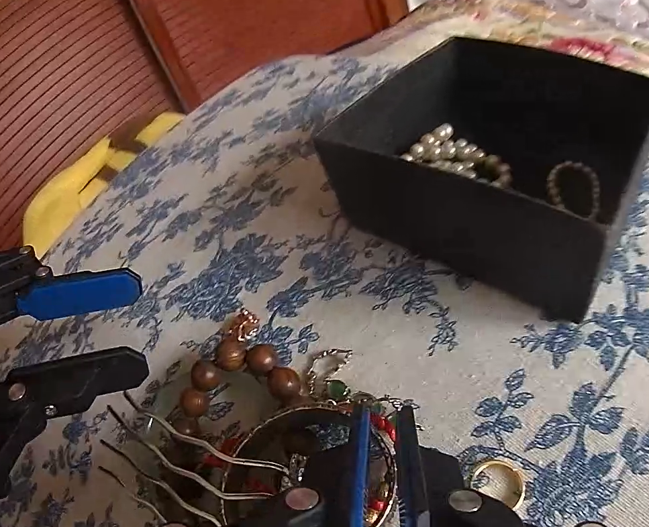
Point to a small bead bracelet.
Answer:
[572, 188]

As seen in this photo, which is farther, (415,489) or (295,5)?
(295,5)

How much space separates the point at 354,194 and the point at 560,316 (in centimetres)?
10.5

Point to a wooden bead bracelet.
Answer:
(236, 359)

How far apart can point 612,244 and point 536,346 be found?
0.050 meters

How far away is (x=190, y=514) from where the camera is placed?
14.3cm

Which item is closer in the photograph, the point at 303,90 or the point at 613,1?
the point at 303,90

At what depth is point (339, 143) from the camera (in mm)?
167

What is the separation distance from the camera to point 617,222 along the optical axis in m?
0.109

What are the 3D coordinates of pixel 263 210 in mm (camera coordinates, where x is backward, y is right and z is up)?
(-252, -38, 33)

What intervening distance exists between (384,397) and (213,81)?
95.3 centimetres

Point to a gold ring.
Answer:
(497,479)

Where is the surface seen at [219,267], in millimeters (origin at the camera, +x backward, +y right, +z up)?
(-232, -60, -1)

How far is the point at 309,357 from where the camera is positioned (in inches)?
6.86

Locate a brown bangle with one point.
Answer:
(304, 414)

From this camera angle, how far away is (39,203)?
1.764 feet

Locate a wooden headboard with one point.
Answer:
(49, 33)

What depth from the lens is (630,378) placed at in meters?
0.119

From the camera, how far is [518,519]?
0.063m

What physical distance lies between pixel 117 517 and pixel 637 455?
0.734ft

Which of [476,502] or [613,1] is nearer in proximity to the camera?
[476,502]

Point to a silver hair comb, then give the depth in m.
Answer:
(190, 475), 0.149 m

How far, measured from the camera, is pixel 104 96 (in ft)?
2.496
